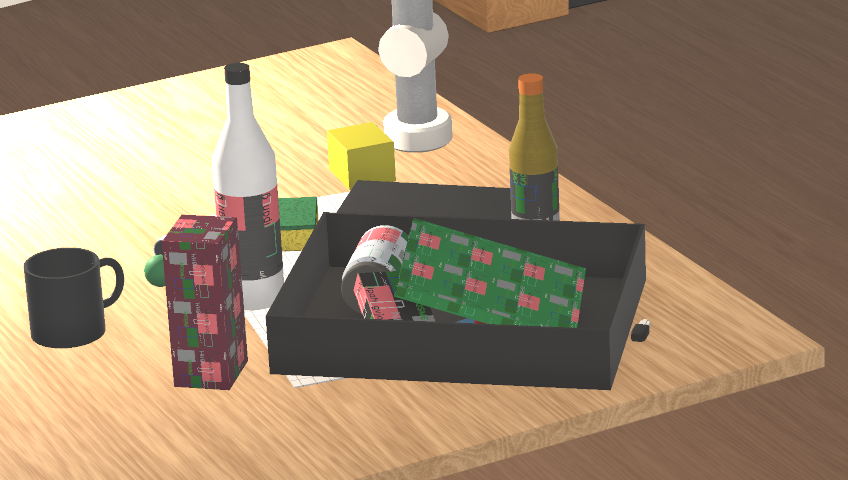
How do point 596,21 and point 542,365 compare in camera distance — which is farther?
point 596,21

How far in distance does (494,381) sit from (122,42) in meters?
3.566

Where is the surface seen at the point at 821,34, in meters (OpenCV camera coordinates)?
(0.857, -0.443, 6.994)

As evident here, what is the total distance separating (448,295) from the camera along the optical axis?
3778 millimetres

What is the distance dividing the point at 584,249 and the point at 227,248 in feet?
1.607

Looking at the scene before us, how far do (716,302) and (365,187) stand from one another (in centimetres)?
54.8

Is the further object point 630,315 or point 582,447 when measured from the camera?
point 582,447

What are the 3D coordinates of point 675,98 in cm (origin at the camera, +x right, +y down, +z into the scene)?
(51.9, -29.2, 669.4)

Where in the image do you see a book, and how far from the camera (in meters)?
(487, 279), 3.826 meters

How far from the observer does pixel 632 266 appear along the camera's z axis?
383.2 cm

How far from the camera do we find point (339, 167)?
4.283 m

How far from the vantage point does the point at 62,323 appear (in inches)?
151.56

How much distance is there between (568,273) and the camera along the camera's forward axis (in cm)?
388.1

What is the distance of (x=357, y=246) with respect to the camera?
3.939 metres

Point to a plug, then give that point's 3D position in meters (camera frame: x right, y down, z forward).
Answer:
(640,331), at (0.254, 0.107, 3.804)

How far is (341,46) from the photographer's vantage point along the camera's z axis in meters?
4.755

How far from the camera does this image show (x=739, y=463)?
5230mm

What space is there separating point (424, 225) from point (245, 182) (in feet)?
0.723

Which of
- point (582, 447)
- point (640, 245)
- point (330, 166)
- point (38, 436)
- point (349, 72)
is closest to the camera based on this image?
point (38, 436)
